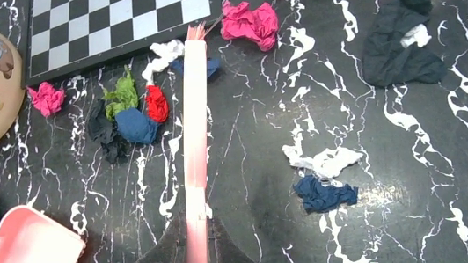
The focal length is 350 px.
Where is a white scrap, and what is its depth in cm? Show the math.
Position in the image: (327, 164)
Opposite edges: (289, 161), (353, 163)
Span in pixels = sqrt((353 - 289)^2 + (163 - 161)^2) = 64 px
Real span: about 6.2 cm
Distance from the camera = focal length * real span / span in pixels = 350 * 6.2 / 64 = 33.9 cm
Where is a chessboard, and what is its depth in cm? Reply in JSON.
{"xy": [92, 18], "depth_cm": 48.4}
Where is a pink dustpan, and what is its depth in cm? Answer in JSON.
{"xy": [30, 249], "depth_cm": 46.3}
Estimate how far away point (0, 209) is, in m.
0.500
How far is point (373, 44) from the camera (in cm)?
33.7
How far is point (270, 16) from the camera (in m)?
0.378
